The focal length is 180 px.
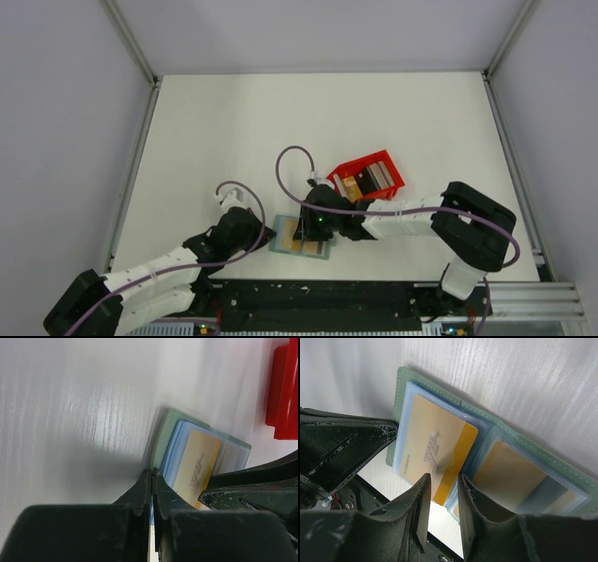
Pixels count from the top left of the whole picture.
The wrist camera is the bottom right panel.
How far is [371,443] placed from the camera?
0.527ft

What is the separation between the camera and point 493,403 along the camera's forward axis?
0.380ft

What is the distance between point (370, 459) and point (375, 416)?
0.05 metres

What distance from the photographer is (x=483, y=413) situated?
118mm

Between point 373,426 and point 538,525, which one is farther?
point 373,426

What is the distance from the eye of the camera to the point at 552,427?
10.2 cm

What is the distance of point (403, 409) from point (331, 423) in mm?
56

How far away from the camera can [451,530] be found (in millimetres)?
189

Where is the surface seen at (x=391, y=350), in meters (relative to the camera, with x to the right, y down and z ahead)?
(-0.047, -0.082, 0.146)

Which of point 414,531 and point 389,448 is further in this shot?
point 389,448

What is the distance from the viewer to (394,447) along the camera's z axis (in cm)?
18.3

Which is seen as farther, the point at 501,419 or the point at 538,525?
the point at 501,419

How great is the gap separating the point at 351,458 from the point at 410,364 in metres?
0.09

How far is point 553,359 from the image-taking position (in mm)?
91

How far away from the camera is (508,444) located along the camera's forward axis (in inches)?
4.51

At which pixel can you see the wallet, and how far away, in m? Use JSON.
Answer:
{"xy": [399, 389], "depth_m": 0.153}

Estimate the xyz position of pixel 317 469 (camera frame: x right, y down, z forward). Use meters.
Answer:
(-0.105, 0.014, 0.143)

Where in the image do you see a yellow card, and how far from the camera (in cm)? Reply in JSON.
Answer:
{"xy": [435, 450], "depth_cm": 14.5}

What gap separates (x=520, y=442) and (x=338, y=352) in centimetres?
19.9
